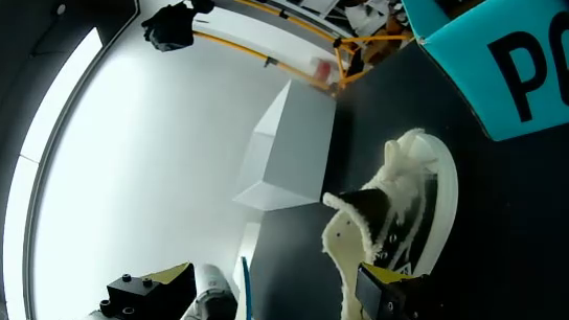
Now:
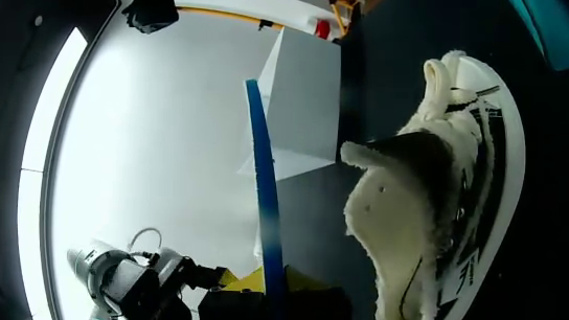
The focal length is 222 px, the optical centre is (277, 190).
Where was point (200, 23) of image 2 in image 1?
[212, 50]
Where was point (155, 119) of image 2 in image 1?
[156, 136]
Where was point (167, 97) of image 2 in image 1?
[171, 117]
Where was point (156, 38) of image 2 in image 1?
[169, 56]
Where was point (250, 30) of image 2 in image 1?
[257, 66]
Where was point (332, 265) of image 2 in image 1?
[309, 282]
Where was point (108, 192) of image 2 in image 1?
[101, 198]
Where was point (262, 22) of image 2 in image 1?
[268, 59]
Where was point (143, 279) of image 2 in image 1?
moved
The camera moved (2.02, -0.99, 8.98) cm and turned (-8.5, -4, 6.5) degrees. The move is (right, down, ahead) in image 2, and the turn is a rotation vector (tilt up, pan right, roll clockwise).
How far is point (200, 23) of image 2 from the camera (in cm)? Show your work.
Same point in image 1: (212, 50)
Lens distortion: too large to triangulate
Estimated depth ≈ 146.4 cm
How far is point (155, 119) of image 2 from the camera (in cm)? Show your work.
Same point in image 1: (156, 136)
Lens distortion: too large to triangulate
Estimated depth ≈ 139.6 cm
